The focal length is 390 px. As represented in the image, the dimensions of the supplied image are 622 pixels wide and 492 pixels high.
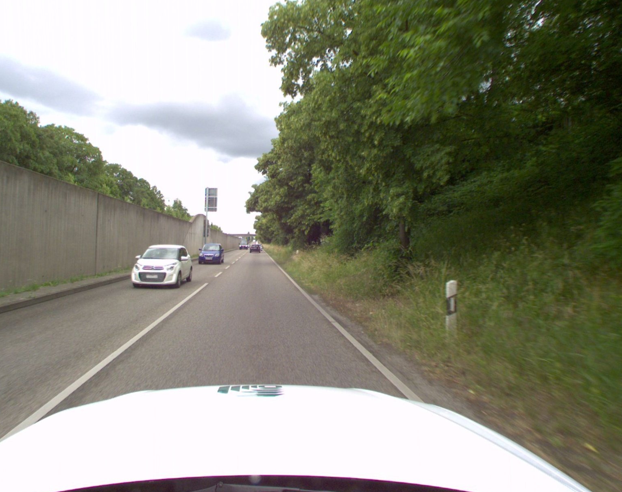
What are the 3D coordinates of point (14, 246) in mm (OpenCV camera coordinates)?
(-7816, 25, 9210)

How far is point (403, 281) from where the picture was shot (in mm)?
11072

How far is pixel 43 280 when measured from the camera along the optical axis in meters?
10.7

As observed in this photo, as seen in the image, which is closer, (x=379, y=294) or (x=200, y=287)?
(x=379, y=294)

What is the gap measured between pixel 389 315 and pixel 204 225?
133 feet

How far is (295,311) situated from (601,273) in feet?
17.0

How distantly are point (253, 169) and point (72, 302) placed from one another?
23049 millimetres

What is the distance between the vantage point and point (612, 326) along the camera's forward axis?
411 cm

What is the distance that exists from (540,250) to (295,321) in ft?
16.1

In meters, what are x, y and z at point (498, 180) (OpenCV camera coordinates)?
(6.97, -2.52, 16.66)

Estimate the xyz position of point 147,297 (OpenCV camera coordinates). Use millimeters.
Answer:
(-4644, 1426, 10500)

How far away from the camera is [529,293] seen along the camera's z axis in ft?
21.4

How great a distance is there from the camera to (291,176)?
92.5 ft

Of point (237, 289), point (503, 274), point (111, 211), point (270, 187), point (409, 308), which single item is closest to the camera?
point (409, 308)

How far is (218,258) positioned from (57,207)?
1732cm

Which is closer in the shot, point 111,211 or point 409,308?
point 409,308

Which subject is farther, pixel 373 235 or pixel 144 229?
pixel 144 229

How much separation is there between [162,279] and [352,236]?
27.8 feet

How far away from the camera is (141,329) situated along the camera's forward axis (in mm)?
6410

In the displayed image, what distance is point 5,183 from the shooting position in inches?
343

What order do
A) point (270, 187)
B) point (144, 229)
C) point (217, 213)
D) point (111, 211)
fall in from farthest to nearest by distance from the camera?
point (217, 213)
point (270, 187)
point (144, 229)
point (111, 211)

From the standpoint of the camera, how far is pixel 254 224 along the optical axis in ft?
232

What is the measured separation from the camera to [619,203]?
5749 mm
